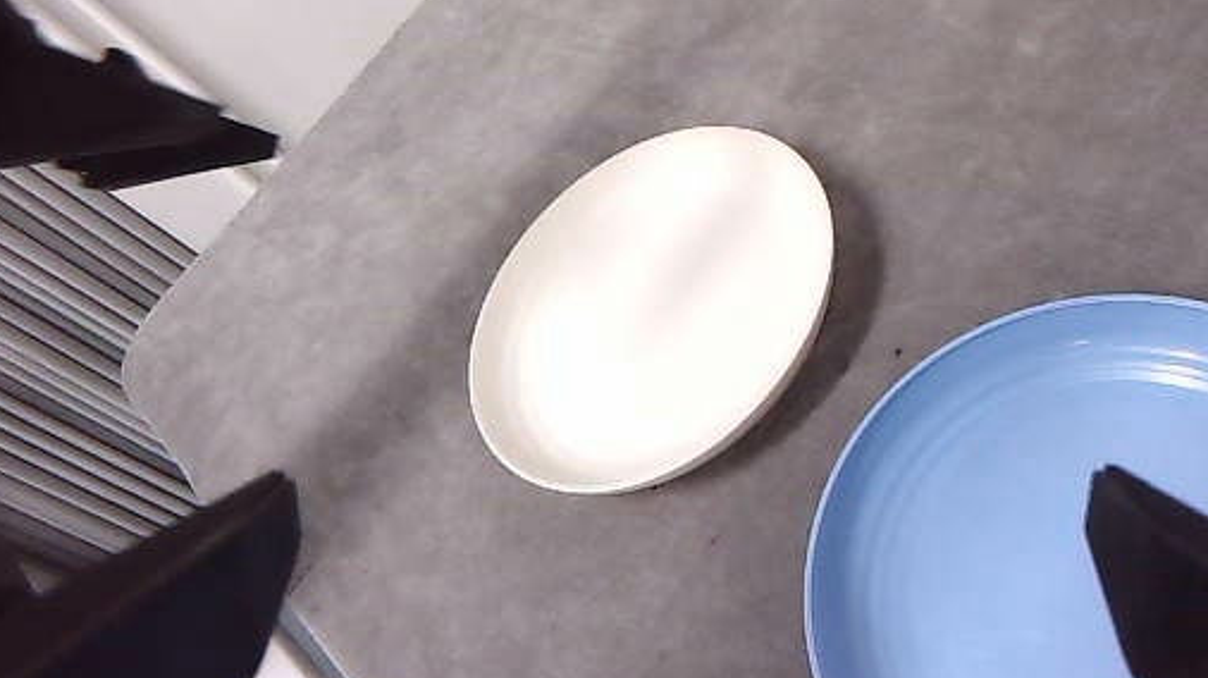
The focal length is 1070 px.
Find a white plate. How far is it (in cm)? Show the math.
Pixel: (652, 304)
Edges: (502, 464), (806, 160)
Size in pixels = sqrt((806 - 502)^2 + (464 - 160)^2) = 430 px
Actual size: about 19.9 cm
Depth = focal length * actual size / size in pixels = 1070 * 19.9 / 430 = 49.5 cm
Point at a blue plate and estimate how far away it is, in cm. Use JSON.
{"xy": [996, 535], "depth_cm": 37.4}
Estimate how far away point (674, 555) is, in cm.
44.9
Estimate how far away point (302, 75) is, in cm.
148.5
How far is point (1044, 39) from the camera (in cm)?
50.3
